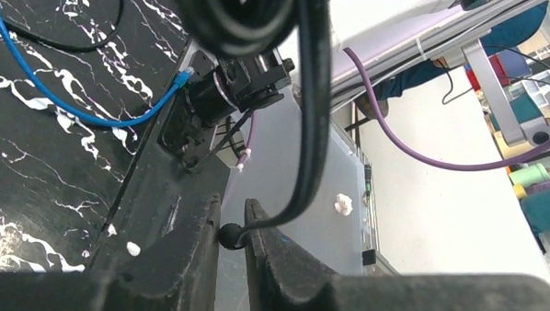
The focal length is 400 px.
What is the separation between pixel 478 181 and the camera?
8.638 ft

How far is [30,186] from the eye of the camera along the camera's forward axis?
31.1 cm

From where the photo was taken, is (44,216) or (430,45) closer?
(44,216)

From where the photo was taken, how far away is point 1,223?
282 mm

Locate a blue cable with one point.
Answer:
(53, 97)

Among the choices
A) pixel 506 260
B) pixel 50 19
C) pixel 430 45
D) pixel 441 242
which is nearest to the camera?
pixel 50 19

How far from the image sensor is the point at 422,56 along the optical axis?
740 mm

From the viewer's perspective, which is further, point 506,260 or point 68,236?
point 506,260

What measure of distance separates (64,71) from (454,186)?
2.704 metres

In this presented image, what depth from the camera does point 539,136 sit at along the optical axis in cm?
72.1

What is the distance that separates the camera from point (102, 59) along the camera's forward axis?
1.410 ft

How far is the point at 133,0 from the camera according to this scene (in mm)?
516

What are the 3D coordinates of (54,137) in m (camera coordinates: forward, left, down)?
(0.345, 0.202, -0.016)

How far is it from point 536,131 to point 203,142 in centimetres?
58.2

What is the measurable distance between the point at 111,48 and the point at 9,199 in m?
0.223

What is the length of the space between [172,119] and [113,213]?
0.148 m

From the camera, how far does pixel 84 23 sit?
0.427 metres

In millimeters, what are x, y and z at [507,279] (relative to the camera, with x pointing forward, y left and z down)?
(36, -20, 11)
